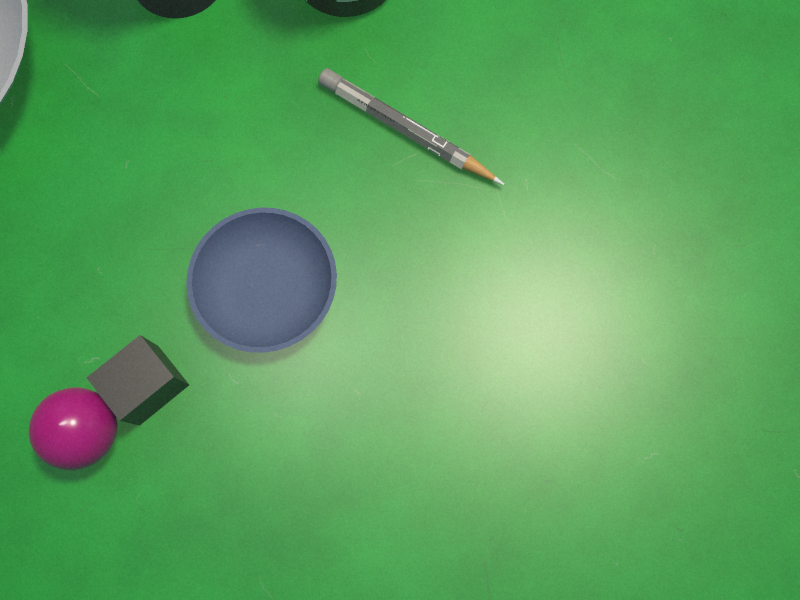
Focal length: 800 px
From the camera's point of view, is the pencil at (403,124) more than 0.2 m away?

Yes

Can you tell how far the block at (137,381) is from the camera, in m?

Approx. 0.412 m

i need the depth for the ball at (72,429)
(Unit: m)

Approx. 0.398 m

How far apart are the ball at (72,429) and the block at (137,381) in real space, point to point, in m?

Approx. 0.038 m

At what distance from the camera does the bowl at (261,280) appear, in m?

Approx. 0.454 m

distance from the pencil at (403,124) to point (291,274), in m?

Approx. 0.110 m

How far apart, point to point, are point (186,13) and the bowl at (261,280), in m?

Approx. 0.178 m

